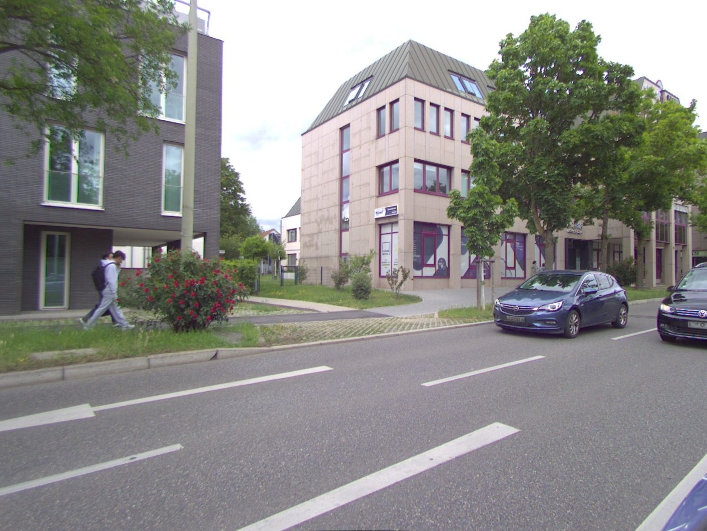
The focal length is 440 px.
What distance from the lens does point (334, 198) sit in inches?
1151

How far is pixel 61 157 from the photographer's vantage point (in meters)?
19.1

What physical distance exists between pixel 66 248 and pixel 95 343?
10.8 metres

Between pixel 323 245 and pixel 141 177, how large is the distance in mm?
15456

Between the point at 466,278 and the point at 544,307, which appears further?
the point at 466,278

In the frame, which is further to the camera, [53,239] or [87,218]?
[53,239]

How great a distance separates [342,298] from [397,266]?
6.04 meters

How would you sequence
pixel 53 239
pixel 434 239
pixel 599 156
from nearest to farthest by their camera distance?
pixel 599 156 → pixel 53 239 → pixel 434 239

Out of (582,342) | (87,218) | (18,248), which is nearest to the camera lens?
(582,342)

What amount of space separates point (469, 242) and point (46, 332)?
11763mm

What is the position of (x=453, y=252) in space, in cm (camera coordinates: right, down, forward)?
(580, -73, 2528)

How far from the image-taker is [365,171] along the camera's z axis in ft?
86.3

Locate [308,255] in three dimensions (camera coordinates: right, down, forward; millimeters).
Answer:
(-3239, -697, 32072)

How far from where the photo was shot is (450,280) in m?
25.4

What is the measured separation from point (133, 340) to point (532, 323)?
7.88 metres

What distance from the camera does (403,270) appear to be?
19.2m

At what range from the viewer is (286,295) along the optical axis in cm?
2209

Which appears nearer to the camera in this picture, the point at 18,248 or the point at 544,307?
the point at 544,307

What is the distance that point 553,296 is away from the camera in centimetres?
949

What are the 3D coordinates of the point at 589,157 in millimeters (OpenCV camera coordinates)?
(9516, -4162, 17389)

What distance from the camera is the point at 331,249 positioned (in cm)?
2942

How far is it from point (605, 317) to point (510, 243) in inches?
756

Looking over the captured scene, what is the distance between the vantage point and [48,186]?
582 inches
